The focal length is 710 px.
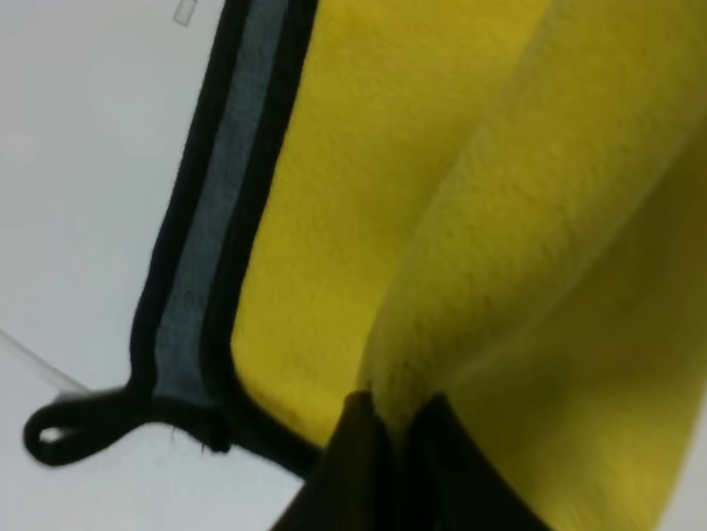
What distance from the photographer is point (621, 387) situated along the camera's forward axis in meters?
0.178

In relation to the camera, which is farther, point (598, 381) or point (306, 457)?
point (306, 457)

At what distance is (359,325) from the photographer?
0.672 feet

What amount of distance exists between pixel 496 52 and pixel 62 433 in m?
0.181

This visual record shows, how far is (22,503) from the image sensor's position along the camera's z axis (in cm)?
24.1

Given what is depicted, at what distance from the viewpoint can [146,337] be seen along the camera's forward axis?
22.6cm

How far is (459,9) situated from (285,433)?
130mm

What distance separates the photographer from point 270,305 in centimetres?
21.0

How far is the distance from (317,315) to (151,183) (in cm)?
7.1

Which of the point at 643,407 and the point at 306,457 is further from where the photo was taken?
the point at 306,457

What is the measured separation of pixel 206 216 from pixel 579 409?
11.9 centimetres

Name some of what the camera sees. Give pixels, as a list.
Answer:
- yellow cloth (501, 220)

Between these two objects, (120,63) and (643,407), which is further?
(120,63)

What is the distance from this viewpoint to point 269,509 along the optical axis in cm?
21.9

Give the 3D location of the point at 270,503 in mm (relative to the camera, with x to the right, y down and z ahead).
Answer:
(-25, 73, 219)

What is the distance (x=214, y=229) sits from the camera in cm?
21.5

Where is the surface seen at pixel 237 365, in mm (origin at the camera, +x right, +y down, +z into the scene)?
(-35, 30, 213)

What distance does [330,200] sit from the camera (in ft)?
0.668
